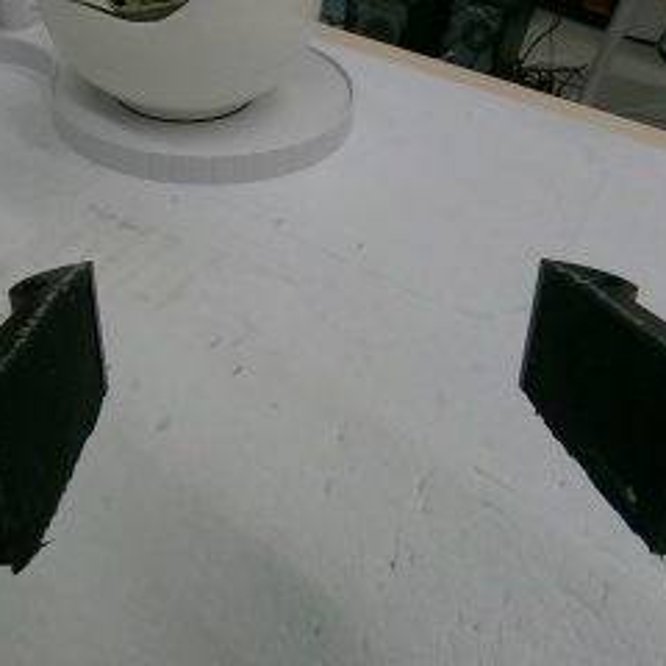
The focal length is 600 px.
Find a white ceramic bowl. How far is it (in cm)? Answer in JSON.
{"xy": [187, 65], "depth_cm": 25.5}
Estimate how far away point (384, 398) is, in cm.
20.2
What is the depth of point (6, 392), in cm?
7.6
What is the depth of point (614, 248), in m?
0.270
